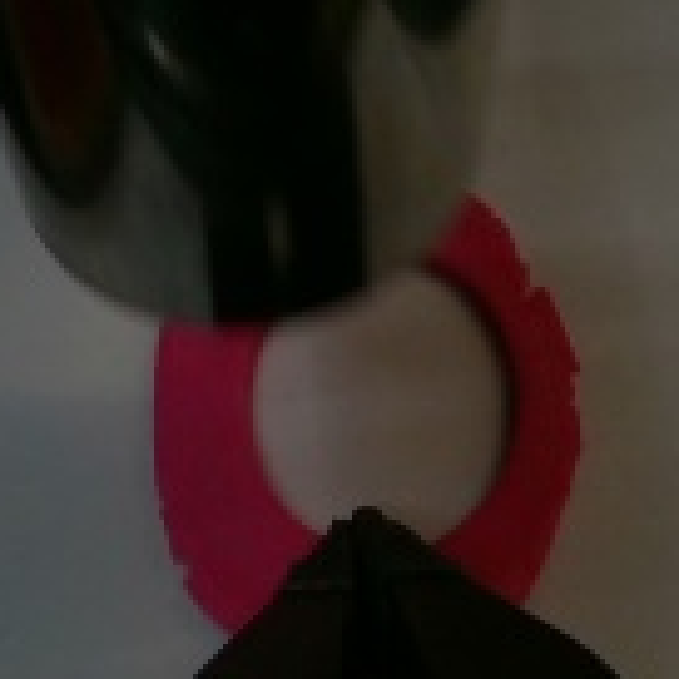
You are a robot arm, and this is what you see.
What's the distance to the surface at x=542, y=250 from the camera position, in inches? 6.7
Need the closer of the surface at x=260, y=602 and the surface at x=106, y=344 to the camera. surface at x=260, y=602
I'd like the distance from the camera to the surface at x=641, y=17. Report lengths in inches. 7.6
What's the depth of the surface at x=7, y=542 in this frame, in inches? 5.7
